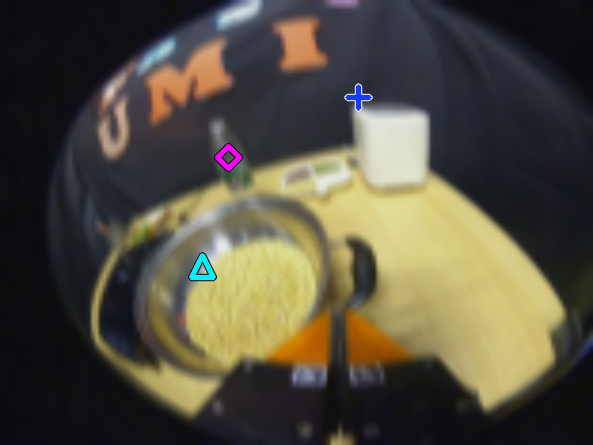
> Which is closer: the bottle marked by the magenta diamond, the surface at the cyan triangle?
surface at the cyan triangle
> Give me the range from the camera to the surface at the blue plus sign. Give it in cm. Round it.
53
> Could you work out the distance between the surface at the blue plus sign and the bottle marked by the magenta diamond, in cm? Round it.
51
